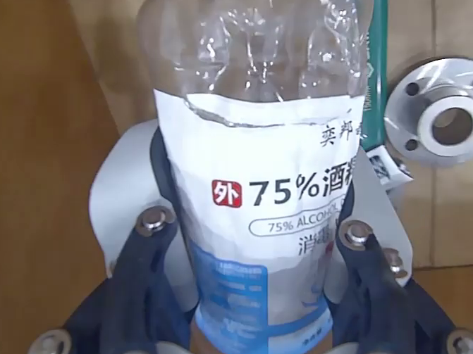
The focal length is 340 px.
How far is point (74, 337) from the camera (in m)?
0.07
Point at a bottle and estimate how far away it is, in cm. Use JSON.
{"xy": [252, 34], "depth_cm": 7.2}
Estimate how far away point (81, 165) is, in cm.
18.5
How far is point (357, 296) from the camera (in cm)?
8.1
